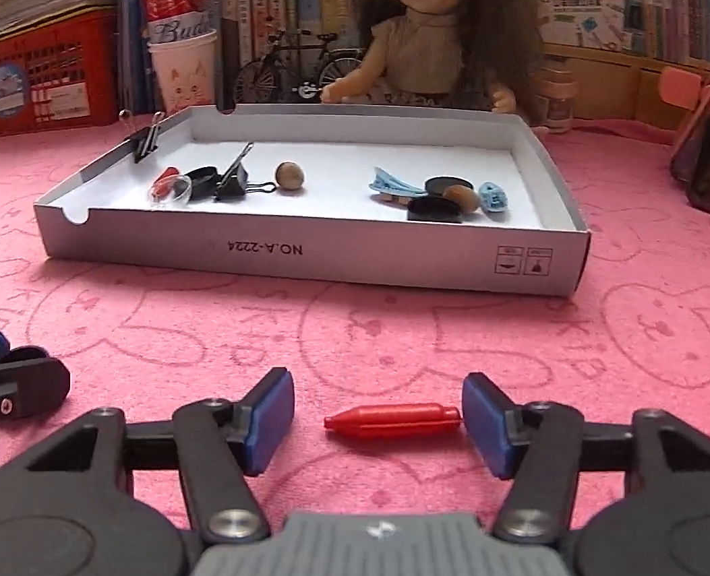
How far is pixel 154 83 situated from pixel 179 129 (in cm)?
19.3

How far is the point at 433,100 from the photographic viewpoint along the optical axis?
0.458 metres

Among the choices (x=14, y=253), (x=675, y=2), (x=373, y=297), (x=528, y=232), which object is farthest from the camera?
(x=675, y=2)

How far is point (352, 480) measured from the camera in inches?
5.96

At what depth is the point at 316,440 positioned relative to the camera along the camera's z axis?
0.540 ft

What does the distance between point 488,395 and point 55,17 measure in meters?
0.640

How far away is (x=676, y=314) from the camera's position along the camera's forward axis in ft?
0.711

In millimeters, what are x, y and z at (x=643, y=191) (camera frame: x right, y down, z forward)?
(232, -76, 352)

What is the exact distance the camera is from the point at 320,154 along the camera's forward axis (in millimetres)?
396

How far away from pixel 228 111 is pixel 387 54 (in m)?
0.165

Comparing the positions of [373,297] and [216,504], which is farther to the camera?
[373,297]

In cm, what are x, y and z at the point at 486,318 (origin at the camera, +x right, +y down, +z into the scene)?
(5.9, 1.4, 22.0)

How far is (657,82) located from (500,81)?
0.216 meters

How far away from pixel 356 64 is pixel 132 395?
469 mm

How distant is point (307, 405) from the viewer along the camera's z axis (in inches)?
7.01

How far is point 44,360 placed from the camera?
16.0 cm

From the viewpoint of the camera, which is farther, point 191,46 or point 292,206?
point 191,46

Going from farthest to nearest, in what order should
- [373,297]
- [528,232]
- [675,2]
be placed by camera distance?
[675,2] → [373,297] → [528,232]

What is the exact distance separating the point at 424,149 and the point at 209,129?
0.655ft

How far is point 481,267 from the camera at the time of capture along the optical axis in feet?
0.743

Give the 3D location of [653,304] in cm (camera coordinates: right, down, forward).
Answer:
(15.3, 1.1, 22.5)

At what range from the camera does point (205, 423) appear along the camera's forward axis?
3.52 inches

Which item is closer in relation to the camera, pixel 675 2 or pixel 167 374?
pixel 167 374
